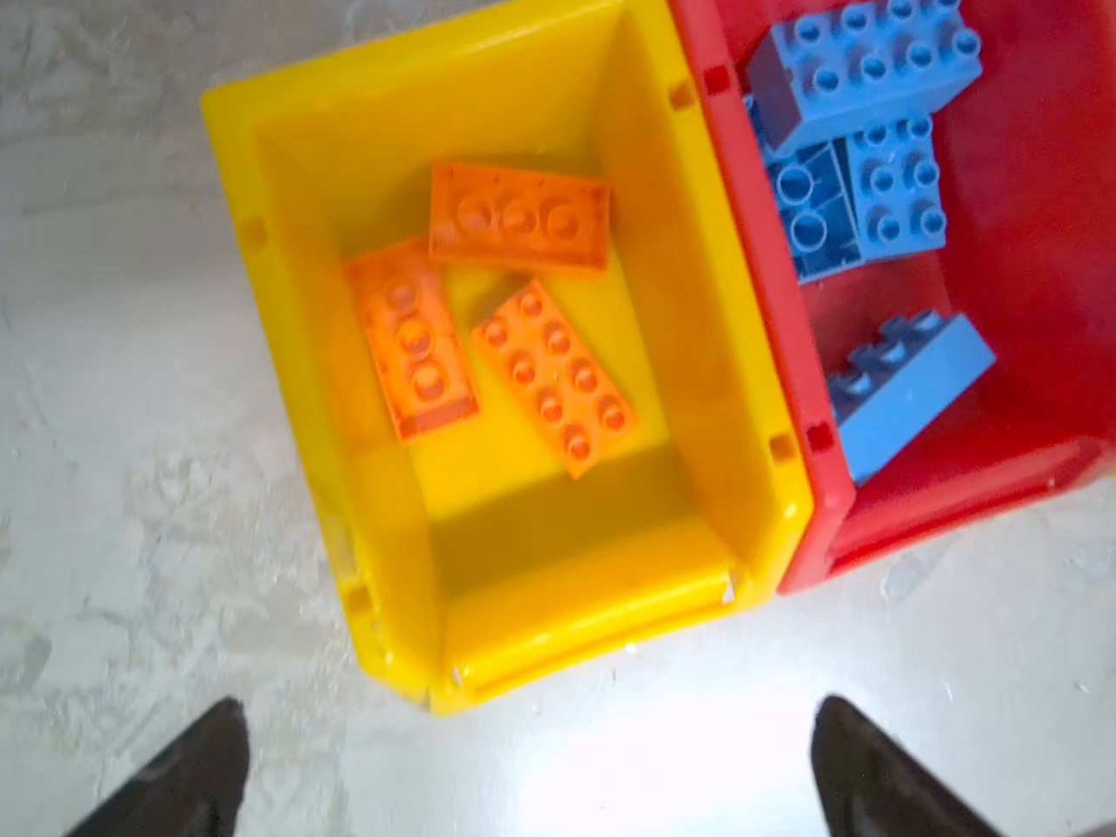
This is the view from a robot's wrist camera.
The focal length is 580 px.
Find the distance between the blue two-by-four brick at pixel [931, 356] and the camera.
A. 714 millimeters B. 463 millimeters C. 195 millimeters D. 301 millimeters
C. 195 millimeters
The yellow bin at pixel [505, 569] width?
A. 120 millimeters B. 235 millimeters
A. 120 millimeters
Where along the depth axis is the orange brick at pixel [563, 389], counting from the camera?
A. 98 millimeters B. 212 millimeters C. 460 millimeters
B. 212 millimeters
how long is the orange brick at pixel [563, 389]
A. 100 millimeters B. 64 millimeters
B. 64 millimeters
Planning a pinch grasp on the orange brick at pixel [563, 389]: how wide is it?
A. 31 millimeters B. 7 millimeters C. 19 millimeters D. 11 millimeters
A. 31 millimeters
How far does the yellow bin at pixel [505, 569] extend at its longest?
A. 83 millimeters B. 844 millimeters C. 180 millimeters D. 389 millimeters
C. 180 millimeters
What depth does the camera see the yellow bin at pixel [505, 569] at?
A. 425 millimeters B. 221 millimeters
B. 221 millimeters
